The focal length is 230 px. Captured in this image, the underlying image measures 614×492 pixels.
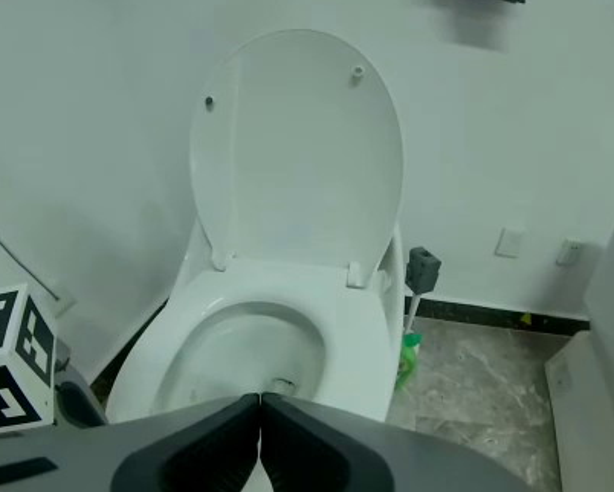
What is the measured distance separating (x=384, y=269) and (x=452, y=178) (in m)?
0.430

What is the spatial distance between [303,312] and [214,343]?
193 millimetres

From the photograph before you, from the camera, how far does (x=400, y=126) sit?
0.298 metres

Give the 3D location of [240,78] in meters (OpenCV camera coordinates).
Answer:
(-0.097, -0.280, 0.335)

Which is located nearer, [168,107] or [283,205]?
[283,205]

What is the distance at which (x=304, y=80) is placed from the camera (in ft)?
1.039

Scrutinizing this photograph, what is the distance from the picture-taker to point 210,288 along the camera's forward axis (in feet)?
1.251

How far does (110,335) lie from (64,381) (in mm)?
712

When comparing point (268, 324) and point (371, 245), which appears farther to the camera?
point (268, 324)

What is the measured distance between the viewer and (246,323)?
0.417 metres

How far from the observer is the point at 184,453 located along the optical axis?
1.78 inches

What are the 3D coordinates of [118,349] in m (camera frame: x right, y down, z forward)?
(-0.705, 0.380, 0.633)

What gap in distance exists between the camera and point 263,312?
40.3 cm

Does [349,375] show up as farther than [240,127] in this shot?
No

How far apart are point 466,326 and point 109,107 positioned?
60.26 inches

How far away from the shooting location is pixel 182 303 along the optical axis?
0.354 m

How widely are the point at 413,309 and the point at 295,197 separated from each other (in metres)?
0.456

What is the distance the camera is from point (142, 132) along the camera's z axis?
0.732 meters

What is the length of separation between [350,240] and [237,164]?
23.2cm

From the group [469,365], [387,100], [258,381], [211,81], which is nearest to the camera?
[387,100]

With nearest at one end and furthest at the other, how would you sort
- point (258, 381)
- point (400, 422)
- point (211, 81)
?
point (211, 81)
point (258, 381)
point (400, 422)

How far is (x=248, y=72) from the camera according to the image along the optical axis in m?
0.329

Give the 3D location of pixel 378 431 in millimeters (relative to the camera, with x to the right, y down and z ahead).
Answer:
(28, 64, 66)
